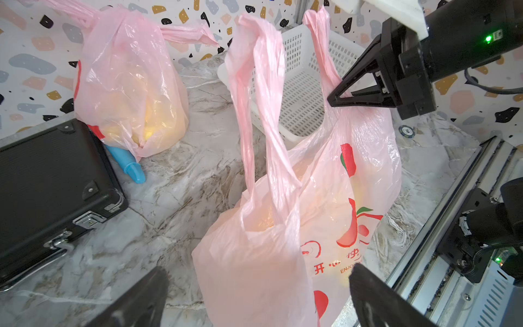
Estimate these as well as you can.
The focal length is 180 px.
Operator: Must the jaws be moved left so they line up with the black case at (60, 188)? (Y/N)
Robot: Y
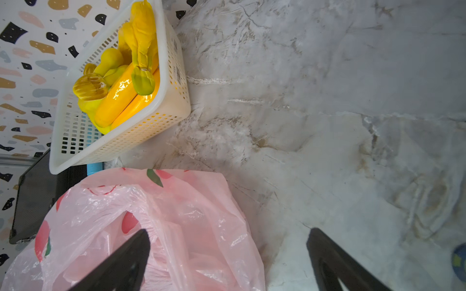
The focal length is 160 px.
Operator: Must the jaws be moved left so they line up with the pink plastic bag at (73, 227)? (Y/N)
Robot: Y
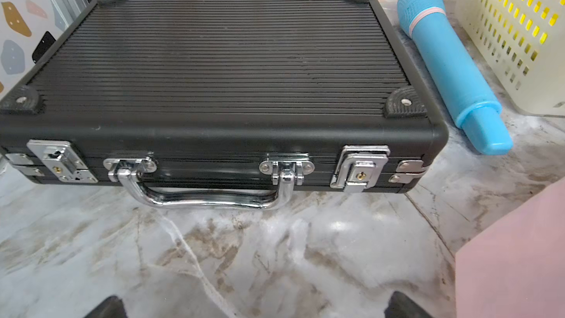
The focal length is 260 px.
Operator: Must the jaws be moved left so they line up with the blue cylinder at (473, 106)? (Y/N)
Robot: N
